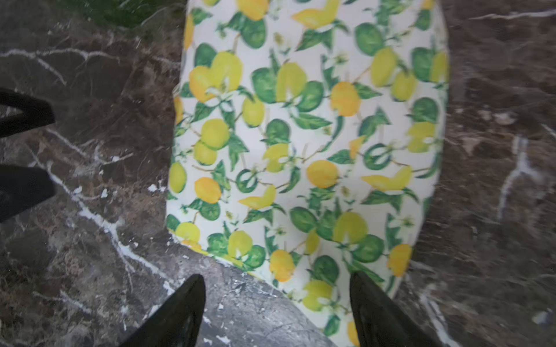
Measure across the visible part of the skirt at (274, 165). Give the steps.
Actual size ~ 20.7 cm
Opposite edges: (170, 158), (439, 177)
Size in the image = sqrt((439 - 170)**2 + (177 - 158)**2) = 270 px
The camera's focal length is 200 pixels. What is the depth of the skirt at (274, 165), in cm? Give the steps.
Distance = focal length * actual size / size in the image = 200 * 20.7 / 270 = 15.3 cm
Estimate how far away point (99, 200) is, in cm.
22.4
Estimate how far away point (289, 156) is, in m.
0.15
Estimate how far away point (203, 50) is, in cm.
13.5
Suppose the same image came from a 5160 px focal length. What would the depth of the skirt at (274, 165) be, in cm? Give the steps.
Distance = focal length * actual size / size in the image = 5160 * 20.7 / 270 = 395.6 cm
